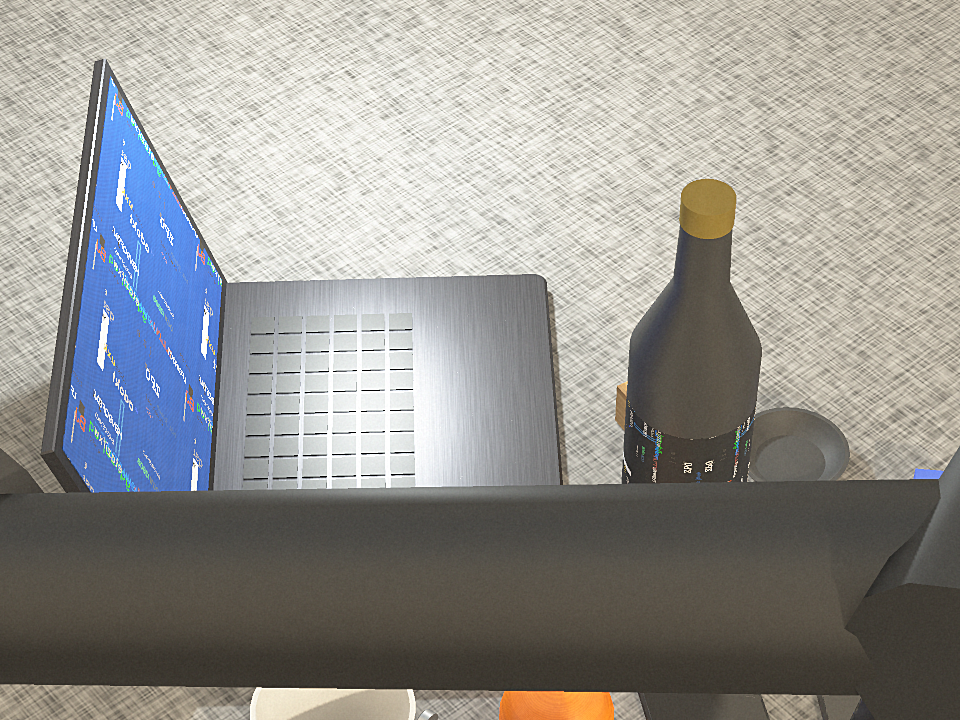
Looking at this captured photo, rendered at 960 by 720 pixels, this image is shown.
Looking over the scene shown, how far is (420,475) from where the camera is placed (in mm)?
1463

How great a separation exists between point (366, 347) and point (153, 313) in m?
0.178

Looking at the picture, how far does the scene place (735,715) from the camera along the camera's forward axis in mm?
1334

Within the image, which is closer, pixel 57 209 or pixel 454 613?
pixel 454 613

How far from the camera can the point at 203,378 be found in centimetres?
148.8

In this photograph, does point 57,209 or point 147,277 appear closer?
point 147,277

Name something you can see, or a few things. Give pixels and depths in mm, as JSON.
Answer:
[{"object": "bowl", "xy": [796, 447], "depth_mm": 1489}]

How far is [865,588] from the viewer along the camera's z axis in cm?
69.6

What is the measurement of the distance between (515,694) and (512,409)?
0.266m

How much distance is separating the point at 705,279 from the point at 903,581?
57.6 cm

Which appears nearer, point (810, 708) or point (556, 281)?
point (810, 708)

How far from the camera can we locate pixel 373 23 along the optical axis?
182.1cm

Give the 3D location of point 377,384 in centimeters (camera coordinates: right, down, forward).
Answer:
(-6.9, 1.6, 151.9)

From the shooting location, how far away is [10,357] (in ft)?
5.110

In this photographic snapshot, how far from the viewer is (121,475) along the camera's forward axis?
1.300 metres

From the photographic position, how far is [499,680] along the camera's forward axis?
750 mm

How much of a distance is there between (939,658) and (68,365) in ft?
2.266

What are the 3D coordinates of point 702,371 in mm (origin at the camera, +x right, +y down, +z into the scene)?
(125, 6, 1265)
